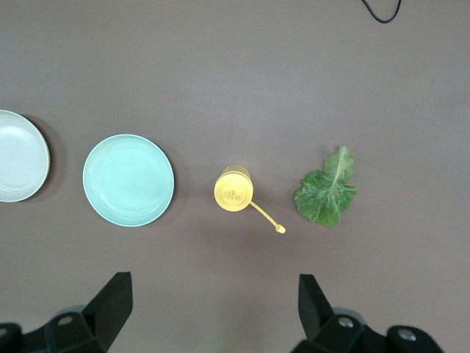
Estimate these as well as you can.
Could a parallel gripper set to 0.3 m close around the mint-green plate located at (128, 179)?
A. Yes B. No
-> A.
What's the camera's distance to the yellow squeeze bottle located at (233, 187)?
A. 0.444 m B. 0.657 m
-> A.
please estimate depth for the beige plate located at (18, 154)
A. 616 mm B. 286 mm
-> A.
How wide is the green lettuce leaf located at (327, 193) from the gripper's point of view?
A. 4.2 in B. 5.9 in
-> A.
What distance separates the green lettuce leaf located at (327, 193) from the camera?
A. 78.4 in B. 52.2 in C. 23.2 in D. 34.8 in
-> C.
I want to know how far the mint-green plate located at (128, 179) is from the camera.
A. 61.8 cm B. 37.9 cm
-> A.
